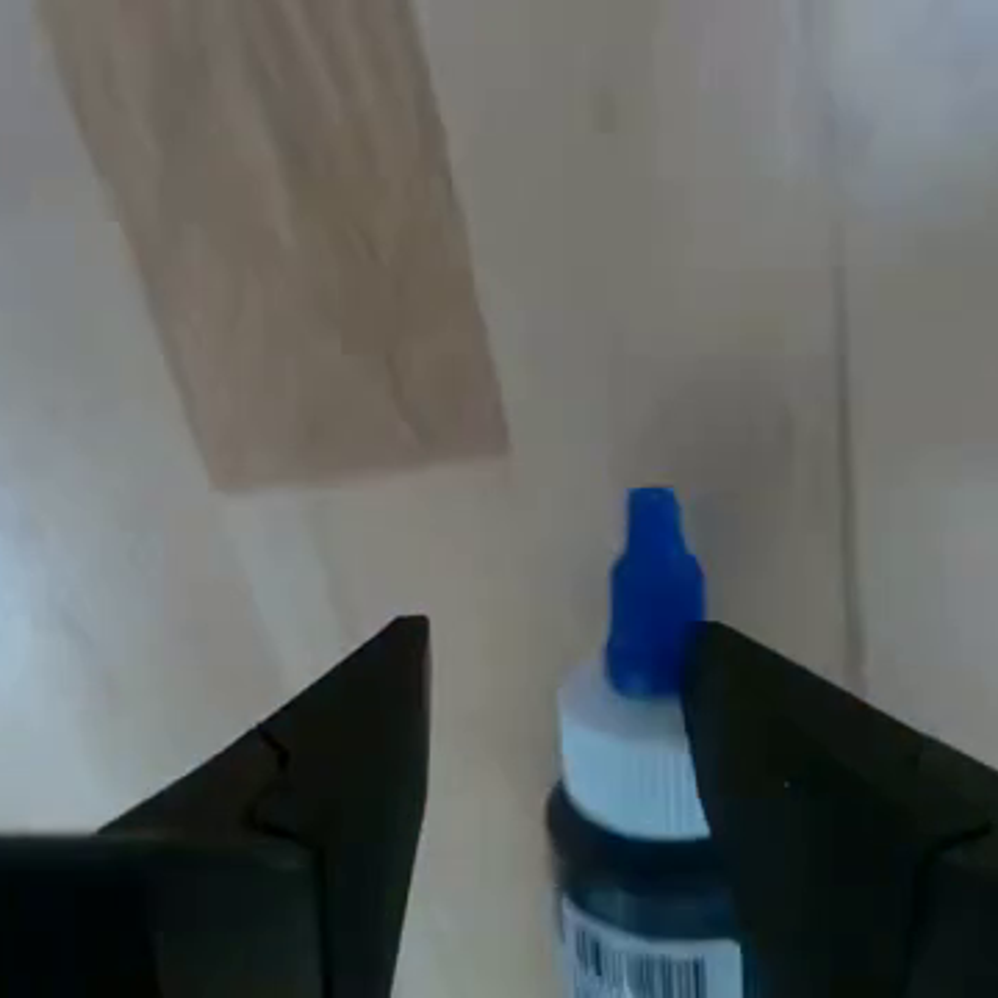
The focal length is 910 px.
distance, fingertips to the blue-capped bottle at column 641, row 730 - 12 mm
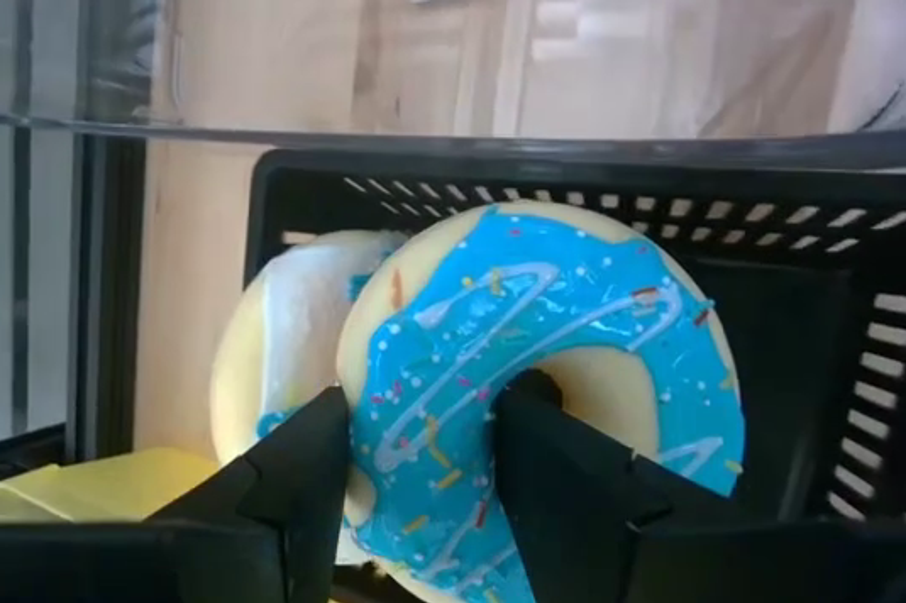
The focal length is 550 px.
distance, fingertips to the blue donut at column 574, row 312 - 35 mm
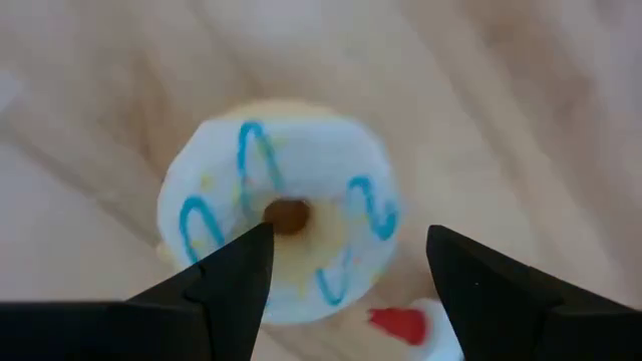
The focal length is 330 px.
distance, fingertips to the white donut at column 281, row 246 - 27 mm
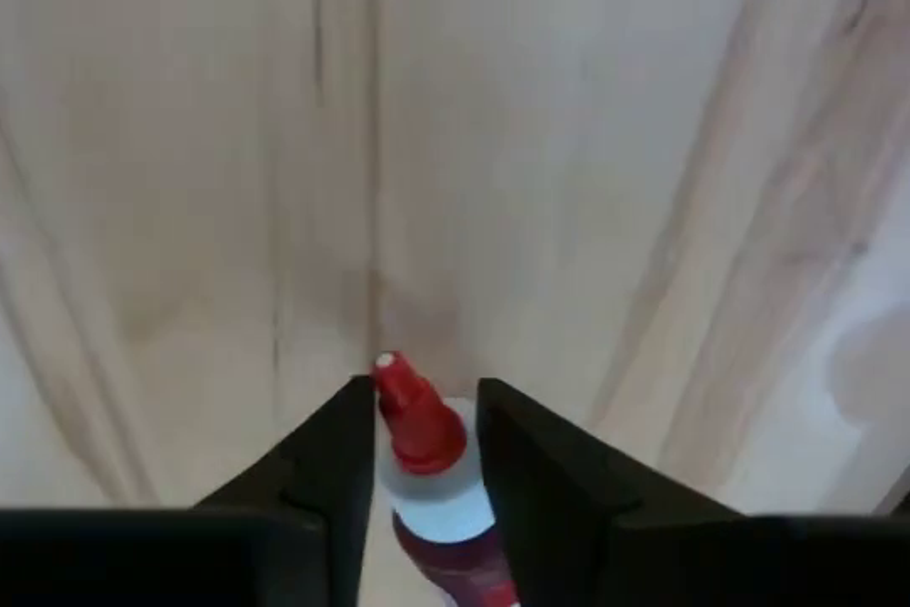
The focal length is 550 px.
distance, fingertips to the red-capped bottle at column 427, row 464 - 12 mm
